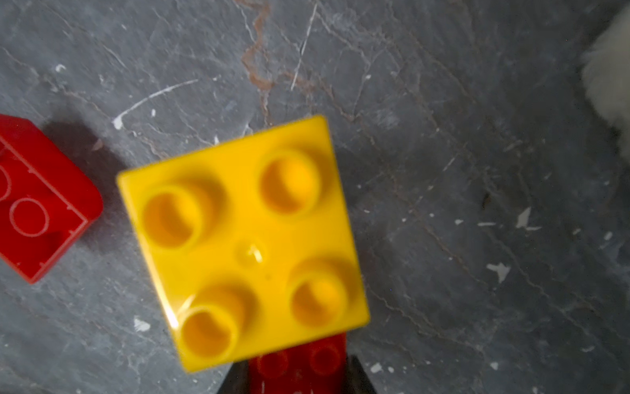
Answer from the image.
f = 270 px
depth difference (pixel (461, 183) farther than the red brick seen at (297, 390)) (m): 0.04
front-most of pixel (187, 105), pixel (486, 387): pixel (187, 105)
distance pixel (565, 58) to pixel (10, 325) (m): 0.26
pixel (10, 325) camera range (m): 0.11
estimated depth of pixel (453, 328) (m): 0.13
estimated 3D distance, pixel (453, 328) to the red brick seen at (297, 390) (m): 0.09
